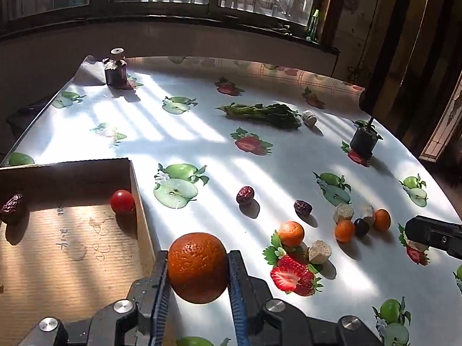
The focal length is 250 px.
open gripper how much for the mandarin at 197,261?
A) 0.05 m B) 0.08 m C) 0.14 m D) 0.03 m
D)
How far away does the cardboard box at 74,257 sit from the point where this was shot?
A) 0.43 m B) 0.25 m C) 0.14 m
B)
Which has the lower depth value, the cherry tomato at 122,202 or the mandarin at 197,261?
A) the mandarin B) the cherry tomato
A)
